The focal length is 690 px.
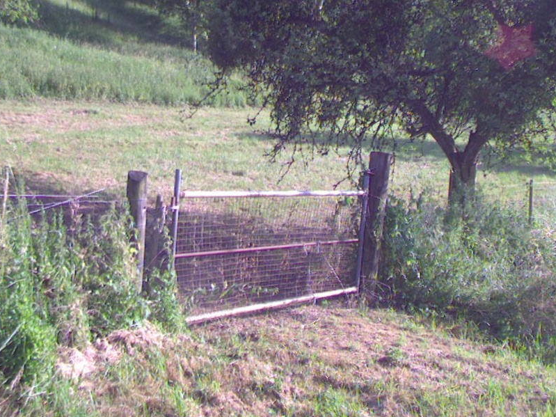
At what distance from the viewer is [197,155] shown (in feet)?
63.9

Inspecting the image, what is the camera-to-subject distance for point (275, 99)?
1170 cm

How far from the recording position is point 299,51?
1318 centimetres

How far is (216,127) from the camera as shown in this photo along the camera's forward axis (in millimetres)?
26085

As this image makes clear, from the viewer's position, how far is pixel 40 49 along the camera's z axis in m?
29.5

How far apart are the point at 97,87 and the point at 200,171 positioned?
1270 centimetres

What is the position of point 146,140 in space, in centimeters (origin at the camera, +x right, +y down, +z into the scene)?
(-402, -201, 2075)

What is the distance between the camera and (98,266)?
16.8 ft

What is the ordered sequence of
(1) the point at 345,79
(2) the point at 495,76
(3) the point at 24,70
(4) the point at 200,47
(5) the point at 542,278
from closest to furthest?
1. (5) the point at 542,278
2. (2) the point at 495,76
3. (1) the point at 345,79
4. (4) the point at 200,47
5. (3) the point at 24,70

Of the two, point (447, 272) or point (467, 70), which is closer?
point (447, 272)

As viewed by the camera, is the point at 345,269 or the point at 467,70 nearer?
the point at 345,269

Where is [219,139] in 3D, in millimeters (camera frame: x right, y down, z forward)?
(-1944, -2178, 22652)

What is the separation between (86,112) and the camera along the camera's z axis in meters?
25.0

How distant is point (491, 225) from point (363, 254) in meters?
3.21

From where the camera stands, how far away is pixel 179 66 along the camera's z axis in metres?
34.4

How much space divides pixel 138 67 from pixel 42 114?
10746mm

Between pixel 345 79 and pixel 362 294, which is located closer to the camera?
pixel 362 294

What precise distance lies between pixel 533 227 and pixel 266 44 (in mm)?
5085

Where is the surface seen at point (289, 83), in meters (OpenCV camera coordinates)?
(0.17, -1.92, 11.13)

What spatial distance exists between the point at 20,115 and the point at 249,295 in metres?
16.5

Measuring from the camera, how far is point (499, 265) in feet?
28.7

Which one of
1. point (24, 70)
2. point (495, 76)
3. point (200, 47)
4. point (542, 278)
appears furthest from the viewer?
point (24, 70)

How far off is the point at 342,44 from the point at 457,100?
313 centimetres
